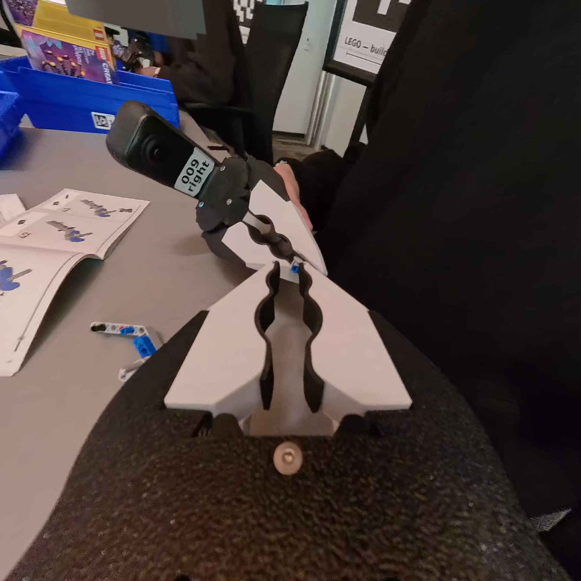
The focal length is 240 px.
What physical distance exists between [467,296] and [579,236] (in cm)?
6.0

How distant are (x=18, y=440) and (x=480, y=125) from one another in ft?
1.114

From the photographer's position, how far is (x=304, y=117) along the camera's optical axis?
367.8 cm

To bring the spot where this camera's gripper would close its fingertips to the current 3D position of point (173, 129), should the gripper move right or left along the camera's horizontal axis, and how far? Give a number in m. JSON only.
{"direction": "left", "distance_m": 0.089}

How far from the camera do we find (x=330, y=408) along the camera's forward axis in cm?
7.1

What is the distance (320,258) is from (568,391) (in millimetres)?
164

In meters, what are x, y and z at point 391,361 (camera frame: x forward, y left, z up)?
(0.076, -0.031, -0.022)

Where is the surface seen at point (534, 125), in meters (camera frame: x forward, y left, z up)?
(0.138, -0.138, 0.093)

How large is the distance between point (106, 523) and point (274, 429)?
0.469 feet

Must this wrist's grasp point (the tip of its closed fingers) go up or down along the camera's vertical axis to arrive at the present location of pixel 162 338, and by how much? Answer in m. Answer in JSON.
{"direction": "down", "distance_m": 0.054}

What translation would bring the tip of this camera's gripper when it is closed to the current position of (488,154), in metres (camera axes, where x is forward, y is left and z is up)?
(0.002, -0.126, 0.072)

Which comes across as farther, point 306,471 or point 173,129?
point 173,129

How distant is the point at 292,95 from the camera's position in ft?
11.242

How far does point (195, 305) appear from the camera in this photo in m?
0.234

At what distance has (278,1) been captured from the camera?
2893mm

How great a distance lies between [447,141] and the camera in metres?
0.173

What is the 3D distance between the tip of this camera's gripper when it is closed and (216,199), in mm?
126

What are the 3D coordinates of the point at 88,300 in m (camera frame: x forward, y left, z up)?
(0.214, 0.178, -0.009)

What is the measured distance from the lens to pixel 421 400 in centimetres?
6.5

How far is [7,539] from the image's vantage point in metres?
0.115

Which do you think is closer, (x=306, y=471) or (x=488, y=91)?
(x=306, y=471)

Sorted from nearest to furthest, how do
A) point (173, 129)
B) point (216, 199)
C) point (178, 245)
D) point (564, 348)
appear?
1. point (564, 348)
2. point (173, 129)
3. point (216, 199)
4. point (178, 245)

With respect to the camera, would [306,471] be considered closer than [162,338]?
Yes

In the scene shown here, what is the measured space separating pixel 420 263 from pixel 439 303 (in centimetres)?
3.4

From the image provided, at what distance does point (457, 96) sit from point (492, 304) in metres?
0.143

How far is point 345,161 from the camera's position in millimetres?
323

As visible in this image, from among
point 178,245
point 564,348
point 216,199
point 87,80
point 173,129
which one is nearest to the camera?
point 564,348
